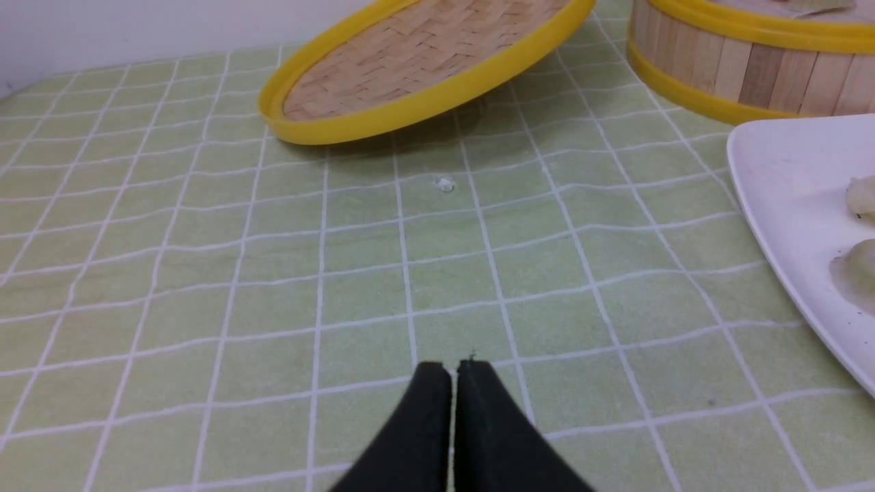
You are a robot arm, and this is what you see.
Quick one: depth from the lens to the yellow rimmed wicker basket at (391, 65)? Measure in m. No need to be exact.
0.51
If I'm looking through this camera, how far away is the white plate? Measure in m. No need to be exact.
0.35
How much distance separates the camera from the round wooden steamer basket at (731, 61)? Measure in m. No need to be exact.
0.39
